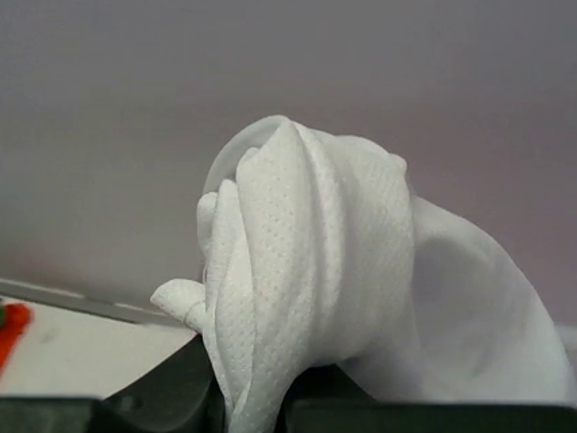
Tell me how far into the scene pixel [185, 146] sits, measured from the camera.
53.6 cm.
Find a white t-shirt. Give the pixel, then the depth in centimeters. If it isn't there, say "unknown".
[311, 252], 8.7 cm
